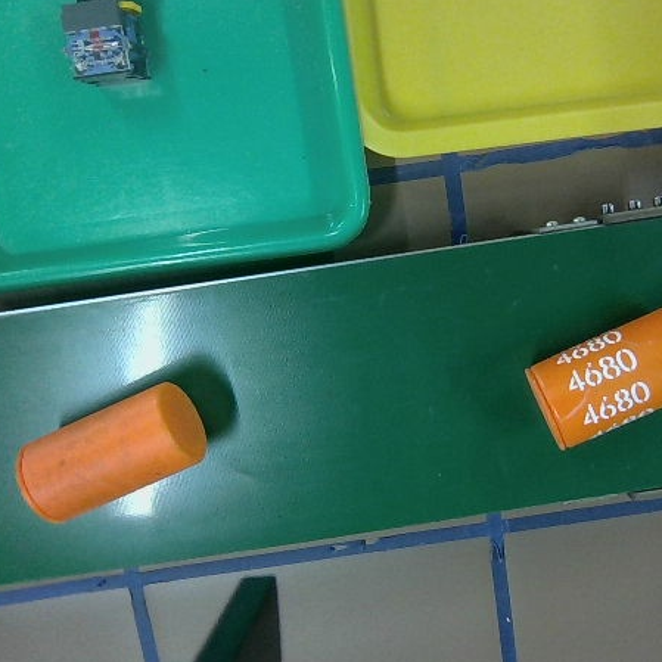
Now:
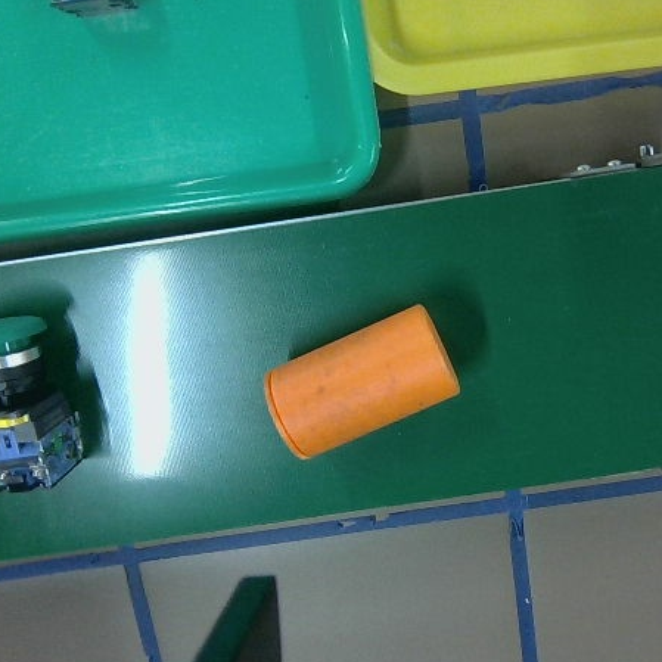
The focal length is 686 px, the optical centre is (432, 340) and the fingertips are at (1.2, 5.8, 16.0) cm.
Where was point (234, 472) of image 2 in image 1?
[235, 501]
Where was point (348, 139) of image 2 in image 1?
[341, 196]
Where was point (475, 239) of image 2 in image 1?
[455, 289]
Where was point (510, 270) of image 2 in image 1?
[487, 316]
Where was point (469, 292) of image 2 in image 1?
[450, 336]
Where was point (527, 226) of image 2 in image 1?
[501, 277]
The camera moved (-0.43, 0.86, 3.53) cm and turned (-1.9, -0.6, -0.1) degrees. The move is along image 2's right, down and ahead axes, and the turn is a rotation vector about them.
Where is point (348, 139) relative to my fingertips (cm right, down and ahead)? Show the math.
Match in image 1: (341, 196)
Lens distortion: small
Corrected for the turn = (341, 196) rotated by (1.9, 0.6, 0.1) degrees = (348, 172)
Parallax in y = 172 - 139 = 33 px
Pixels from centre = 172 - 340 = -168 px
Depth = (focal length * move down - pixels from centre * move ahead) / parallax = (686 * 0.86 - (-168) * 3.53) / 33 = (589.96 - (-593.04)) / 33 = 1183 / 33 = 35.8 cm
Right of the camera = (x - centre x) * depth / focal length = (348 - 432) * 35.8 / 686 = -4.4 cm
Down from the camera = (y - centre y) * depth / focal length = (139 - 340) * 35.8 / 686 = -10.5 cm
Offset = (right, down, depth) - fingertips = (-4.4, -10.5, 35.8) - (1.2, 5.8, 16.0) = (-5.6, -16.3, 19.8) cm
Between the fingers? no
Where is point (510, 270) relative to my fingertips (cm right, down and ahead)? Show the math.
Match in image 1: (487, 316)
Lens distortion: small
Corrected for the turn = (487, 316) rotated by (1.9, 0.6, 0.1) degrees = (494, 293)
Parallax in y = 293 - 270 = 23 px
Pixels from centre = 293 - 340 = -47 px
Depth = (focal length * move down - pixels from centre * move ahead) / parallax = (686 * 0.86 - (-47) * 3.53) / 23 = (589.96 - (-165.91)) / 23 = 755.87 / 23 = 32.9 cm
Right of the camera = (x - centre x) * depth / focal length = (510 - 432) * 32.9 / 686 = 3.7 cm
Down from the camera = (y - centre y) * depth / focal length = (270 - 340) * 32.9 / 686 = -3.4 cm
Offset = (right, down, depth) - fingertips = (3.7, -3.4, 32.9) - (1.2, 5.8, 16.0) = (2.5, -9.2, 16.9) cm
Between the fingers? no
